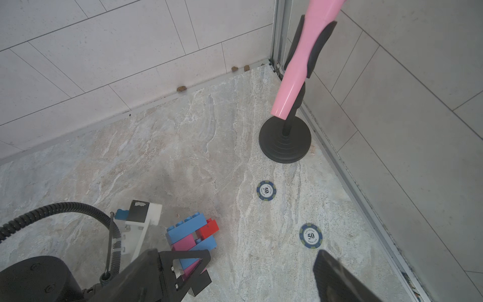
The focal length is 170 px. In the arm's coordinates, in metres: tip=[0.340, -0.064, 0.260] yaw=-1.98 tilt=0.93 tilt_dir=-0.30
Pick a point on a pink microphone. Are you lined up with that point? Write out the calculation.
Pink microphone: at (295, 73)
Going straight down, the gripper lands at: (253, 252)
Error right in the image ≈ 0.066 m
Error up in the image ≈ 0.180 m
Image right, in the arm's axes = (cos(yaw), sin(yaw)) = (cos(-1.98), sin(-1.98)) = (-0.398, -0.917)
Image up, in the arm's axes = (-sin(yaw), cos(yaw)) = (0.917, -0.398)
Move = error right × image right + error up × image up = 0.066 × (-0.398, -0.917) + 0.180 × (0.917, -0.398) = (0.139, -0.132) m
Goal = tip + move = (0.340, -0.064) + (0.139, -0.132) = (0.479, -0.196) m
Distance to move = √(0.139² + (-0.132)²) = 0.192 m
Lined up (within 0.02 m)? 0.192 ≥ 0.02, so no
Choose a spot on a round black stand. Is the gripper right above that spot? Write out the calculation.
Round black stand: at (284, 146)
Going straight down, the gripper lands at: (253, 252)
Error right in the image ≈ 0.076 m
Error up in the image ≈ 0.192 m
Image right, in the arm's axes = (cos(yaw), sin(yaw)) = (cos(-1.98), sin(-1.98)) = (-0.398, -0.917)
Image up, in the arm's axes = (-sin(yaw), cos(yaw)) = (0.917, -0.398)
Move = error right × image right + error up × image up = 0.076 × (-0.398, -0.917) + 0.192 × (0.917, -0.398) = (0.146, -0.146) m
Goal = tip + move = (0.340, -0.064) + (0.146, -0.146) = (0.486, -0.210) m
Distance to move = √(0.146² + (-0.146)²) = 0.206 m
Lined up (within 0.02 m)? 0.206 ≥ 0.02, so no
